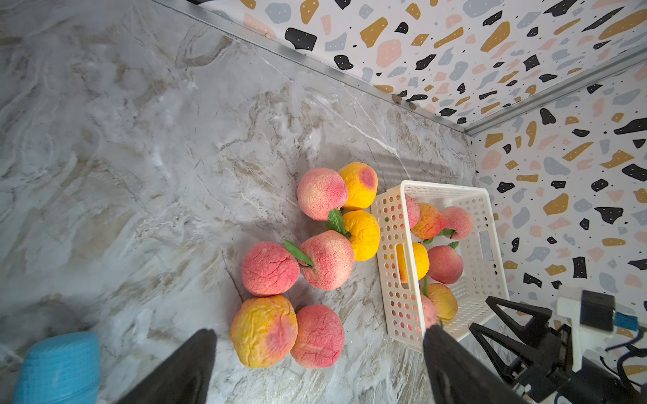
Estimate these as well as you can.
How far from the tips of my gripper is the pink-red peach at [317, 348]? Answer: ~0.188 metres.
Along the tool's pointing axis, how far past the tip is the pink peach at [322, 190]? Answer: ~0.210 metres.
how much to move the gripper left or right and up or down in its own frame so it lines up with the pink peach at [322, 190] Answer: 0.004 metres right, then 0.023 metres down.
